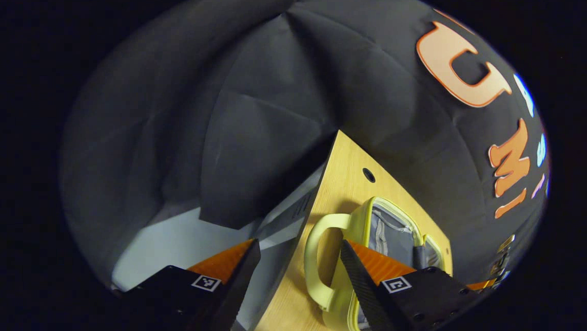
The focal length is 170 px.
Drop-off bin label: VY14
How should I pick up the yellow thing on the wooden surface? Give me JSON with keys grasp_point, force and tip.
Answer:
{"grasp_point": "curved side handle", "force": "moderate", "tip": "close the fingers on either side of the handle and lift slowly"}
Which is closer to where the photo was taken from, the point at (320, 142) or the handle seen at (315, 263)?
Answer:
The handle seen at (315, 263).
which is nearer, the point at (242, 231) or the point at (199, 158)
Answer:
The point at (199, 158).
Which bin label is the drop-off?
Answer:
VY14
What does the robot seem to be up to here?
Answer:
It looks like it's lining up to grab the yellow item by its handle.
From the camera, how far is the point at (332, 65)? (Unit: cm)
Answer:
Around 39.8 cm.
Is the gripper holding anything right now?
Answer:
Nothing clearly gripped, jaws look open
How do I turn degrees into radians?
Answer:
Multiply the degrees by pi and divide by 180.
